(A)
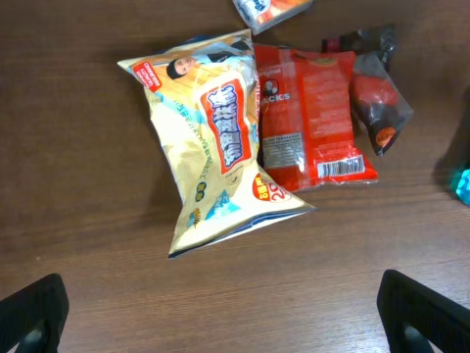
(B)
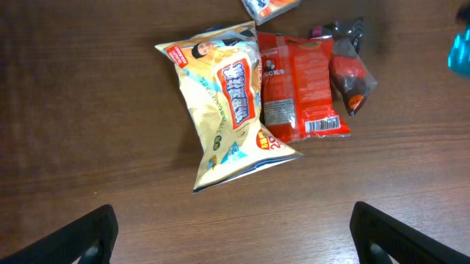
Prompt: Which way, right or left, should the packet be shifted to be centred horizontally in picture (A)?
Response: left

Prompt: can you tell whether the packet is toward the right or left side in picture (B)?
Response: right

